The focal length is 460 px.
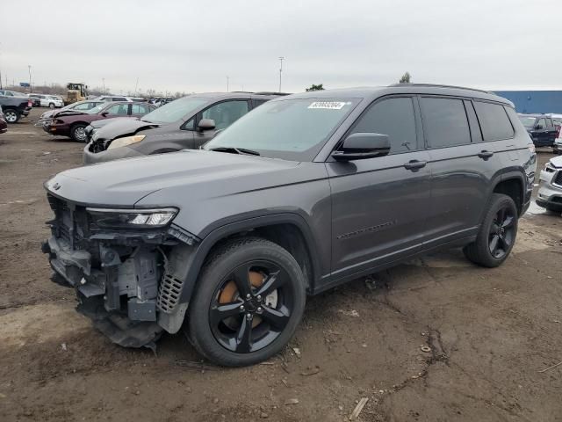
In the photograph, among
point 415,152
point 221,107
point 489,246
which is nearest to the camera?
point 415,152

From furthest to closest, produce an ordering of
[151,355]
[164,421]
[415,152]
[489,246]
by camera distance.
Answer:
1. [489,246]
2. [415,152]
3. [151,355]
4. [164,421]

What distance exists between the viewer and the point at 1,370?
9.20 ft

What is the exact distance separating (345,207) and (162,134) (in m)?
4.55

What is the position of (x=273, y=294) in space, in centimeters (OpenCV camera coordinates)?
(-5, 54, 301)

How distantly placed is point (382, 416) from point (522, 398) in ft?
2.88

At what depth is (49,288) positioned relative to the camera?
3963 mm

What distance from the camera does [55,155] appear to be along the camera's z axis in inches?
539

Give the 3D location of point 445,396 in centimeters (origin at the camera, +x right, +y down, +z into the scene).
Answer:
(96, 108, 270)

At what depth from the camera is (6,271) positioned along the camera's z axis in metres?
4.31

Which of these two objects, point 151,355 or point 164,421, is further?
point 151,355

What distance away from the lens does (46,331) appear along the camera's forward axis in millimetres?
3271

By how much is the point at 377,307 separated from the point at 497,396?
1292 mm

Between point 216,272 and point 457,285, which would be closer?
point 216,272

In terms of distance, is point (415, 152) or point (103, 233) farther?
point (415, 152)

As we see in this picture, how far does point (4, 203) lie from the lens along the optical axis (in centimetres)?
717

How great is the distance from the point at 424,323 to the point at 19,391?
280cm

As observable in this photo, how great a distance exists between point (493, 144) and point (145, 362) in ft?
12.7

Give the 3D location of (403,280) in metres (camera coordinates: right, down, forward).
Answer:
(1.20, 0.68, 4.54)

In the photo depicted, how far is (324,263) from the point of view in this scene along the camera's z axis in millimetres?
3223

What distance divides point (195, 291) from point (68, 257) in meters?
0.89

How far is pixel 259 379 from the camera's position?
9.19 ft

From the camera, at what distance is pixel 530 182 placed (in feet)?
17.2
